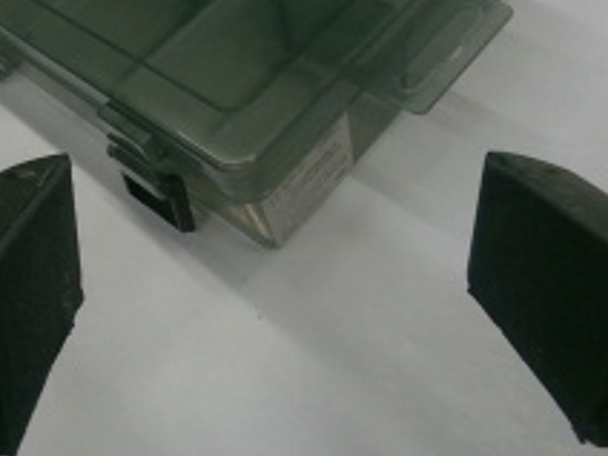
Can you tell if the smoky plastic organizer box located at [225, 24] is closer to the camera than point [549, 21]? Answer yes or no.
Yes
Please compare point [253, 380] and point [486, 110] and say which is nearer to the camera.
Point [253, 380]
Check whether the distance from the camera to point [21, 93] exceeds 10 cm. Answer yes or no.
Yes
What depth does the camera see point [127, 53] at?
Around 16.8 cm
